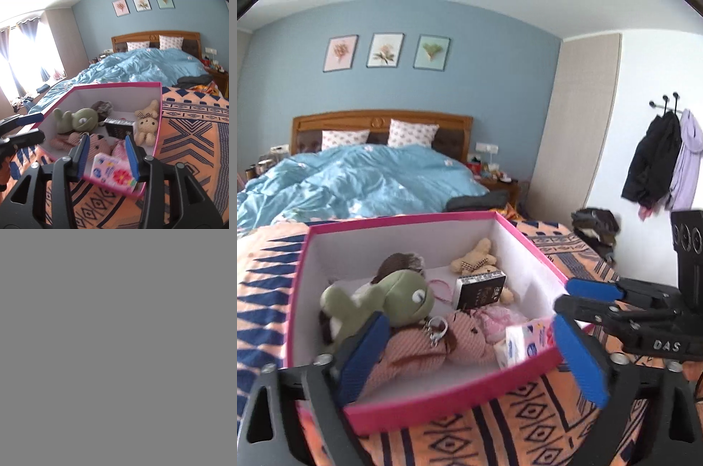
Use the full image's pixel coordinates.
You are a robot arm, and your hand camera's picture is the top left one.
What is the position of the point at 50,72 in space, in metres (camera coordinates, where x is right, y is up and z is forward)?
(-1.547, 1.022, 2.143)

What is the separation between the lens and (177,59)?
42.97 inches

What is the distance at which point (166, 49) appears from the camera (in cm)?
121.9

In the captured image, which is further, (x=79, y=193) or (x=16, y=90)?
(x=16, y=90)

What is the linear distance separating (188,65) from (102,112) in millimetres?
1179

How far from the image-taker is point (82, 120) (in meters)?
0.239

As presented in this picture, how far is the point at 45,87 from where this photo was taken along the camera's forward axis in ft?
6.360

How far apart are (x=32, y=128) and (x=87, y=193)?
8.43 inches

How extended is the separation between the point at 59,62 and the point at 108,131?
255.6 cm

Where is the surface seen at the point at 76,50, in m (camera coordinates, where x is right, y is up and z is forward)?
(-0.949, 1.617, 2.276)

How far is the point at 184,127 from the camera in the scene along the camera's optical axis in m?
0.245

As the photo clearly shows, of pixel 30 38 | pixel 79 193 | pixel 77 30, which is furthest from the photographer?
pixel 77 30

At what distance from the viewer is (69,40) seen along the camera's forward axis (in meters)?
2.022

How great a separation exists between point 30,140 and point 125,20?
2.394 m

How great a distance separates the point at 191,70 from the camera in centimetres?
77.4

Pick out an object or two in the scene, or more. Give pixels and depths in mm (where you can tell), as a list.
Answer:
- pink box [120,101]: 327 mm
- green frog plush [80,121]: 239 mm
- pink knitted bear [97,146]: 211 mm
- bright window [20,58]
- tissue pack [113,173]: 143 mm
- small black pack [120,129]: 216 mm

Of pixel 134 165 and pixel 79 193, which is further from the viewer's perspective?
pixel 79 193

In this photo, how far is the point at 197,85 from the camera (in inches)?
18.49
